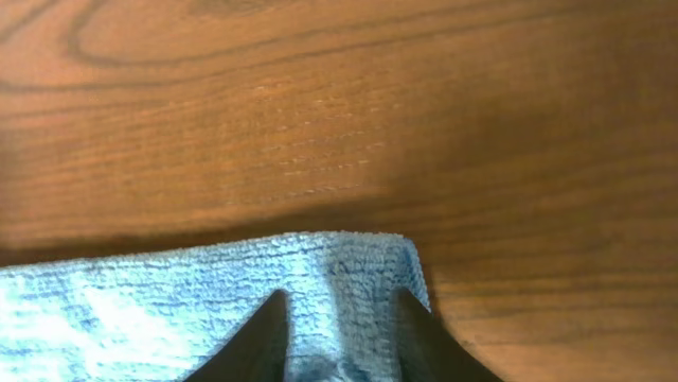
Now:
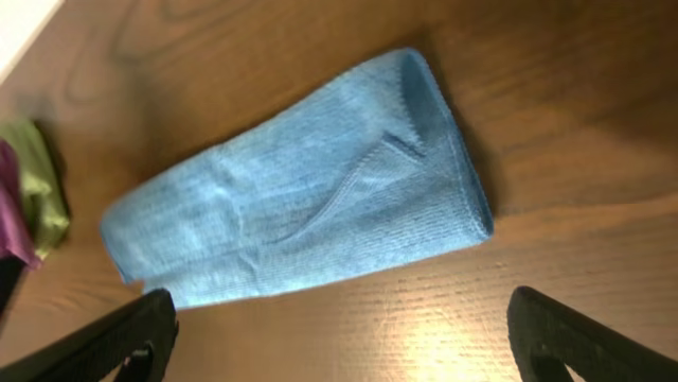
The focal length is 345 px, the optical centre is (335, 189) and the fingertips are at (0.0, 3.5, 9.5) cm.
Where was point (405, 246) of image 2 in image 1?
out of view
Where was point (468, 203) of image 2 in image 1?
out of view
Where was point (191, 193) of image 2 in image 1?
[21, 320]
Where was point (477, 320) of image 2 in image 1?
out of view
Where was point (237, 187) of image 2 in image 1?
[100, 336]
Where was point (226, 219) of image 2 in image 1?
[67, 374]
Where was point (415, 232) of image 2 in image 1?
out of view
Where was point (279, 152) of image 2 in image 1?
[178, 310]
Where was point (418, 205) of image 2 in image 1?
out of view
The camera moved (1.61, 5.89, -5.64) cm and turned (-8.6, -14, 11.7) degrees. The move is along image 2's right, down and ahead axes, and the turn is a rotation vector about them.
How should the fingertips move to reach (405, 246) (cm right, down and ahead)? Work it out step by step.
Same point in image 1: out of view, so can't triangulate
Estimated depth ≈ 17.3 cm
Right of the camera = (x - centre x) * depth / focal length = (405 - 335) * 17.3 / 345 = 3.5 cm
Down from the camera = (y - centre y) * depth / focal length = (246 - 189) * 17.3 / 345 = 2.9 cm
From the fingertips = (right, down, depth) - fingertips = (3.5, 2.9, 17.3) - (0.0, 3.5, 9.5) = (3.5, -0.6, 7.8) cm
Between the fingers? no
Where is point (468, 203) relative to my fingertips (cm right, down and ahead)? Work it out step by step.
Same point in image 1: out of view, so can't triangulate
Estimated depth ≈ 15.6 cm
Right of the camera = (x - centre x) * depth / focal length = (468 - 335) * 15.6 / 345 = 6.0 cm
Down from the camera = (y - centre y) * depth / focal length = (203 - 189) * 15.6 / 345 = 0.6 cm
From the fingertips = (right, down, depth) - fingertips = (6.0, 0.6, 15.6) - (0.0, 3.5, 9.5) = (6.0, -2.9, 6.1) cm
Between the fingers? no
